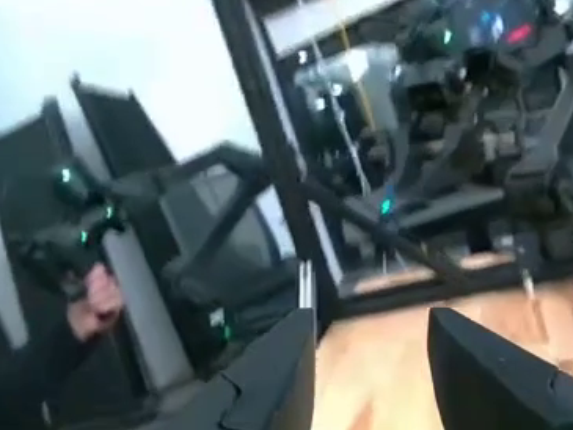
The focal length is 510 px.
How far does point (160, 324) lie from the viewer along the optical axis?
2967 millimetres

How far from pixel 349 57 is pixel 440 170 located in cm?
330.2

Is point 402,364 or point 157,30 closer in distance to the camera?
point 402,364

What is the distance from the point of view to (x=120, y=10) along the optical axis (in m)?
3.025

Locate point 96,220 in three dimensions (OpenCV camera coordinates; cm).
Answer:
(-29.9, 1.0, 83.7)

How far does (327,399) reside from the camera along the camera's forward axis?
598 millimetres

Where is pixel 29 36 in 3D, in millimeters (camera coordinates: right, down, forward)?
(-1389, -964, 2936)

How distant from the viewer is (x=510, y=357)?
7.6 cm

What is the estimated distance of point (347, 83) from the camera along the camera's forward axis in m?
3.663

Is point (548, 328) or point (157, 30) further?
point (157, 30)

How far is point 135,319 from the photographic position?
292.6 cm

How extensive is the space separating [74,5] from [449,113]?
2955 millimetres

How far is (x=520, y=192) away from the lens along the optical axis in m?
0.679

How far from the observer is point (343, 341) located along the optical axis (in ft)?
2.471

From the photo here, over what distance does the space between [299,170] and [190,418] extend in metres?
0.751

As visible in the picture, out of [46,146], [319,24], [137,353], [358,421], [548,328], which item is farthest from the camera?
[319,24]

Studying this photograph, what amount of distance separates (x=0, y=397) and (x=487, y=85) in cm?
93.1

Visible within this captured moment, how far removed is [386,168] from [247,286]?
7.036 feet

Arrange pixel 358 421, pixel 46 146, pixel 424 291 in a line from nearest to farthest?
pixel 358 421
pixel 424 291
pixel 46 146

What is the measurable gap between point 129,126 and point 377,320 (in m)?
2.545

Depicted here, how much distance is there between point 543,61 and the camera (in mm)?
697

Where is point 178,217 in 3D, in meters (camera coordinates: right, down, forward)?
(-0.528, 0.015, 2.590)

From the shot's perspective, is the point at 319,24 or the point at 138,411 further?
the point at 319,24
